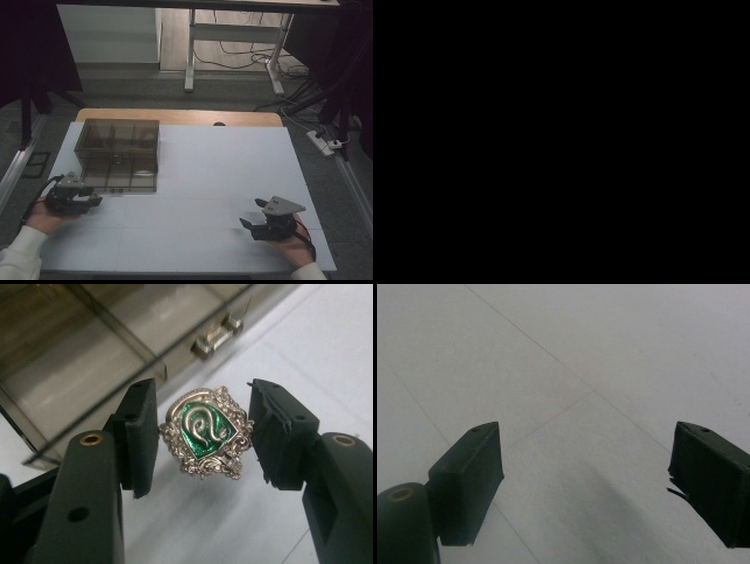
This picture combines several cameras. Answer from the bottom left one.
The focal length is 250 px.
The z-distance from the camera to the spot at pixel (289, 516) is 5.1 in.
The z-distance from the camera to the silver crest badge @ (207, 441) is 3.7 in.
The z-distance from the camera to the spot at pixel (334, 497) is 2.5 in.
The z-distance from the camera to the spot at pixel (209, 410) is 3.8 in.
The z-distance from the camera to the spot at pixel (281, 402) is 3.5 in.
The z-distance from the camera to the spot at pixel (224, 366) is 6.2 in.
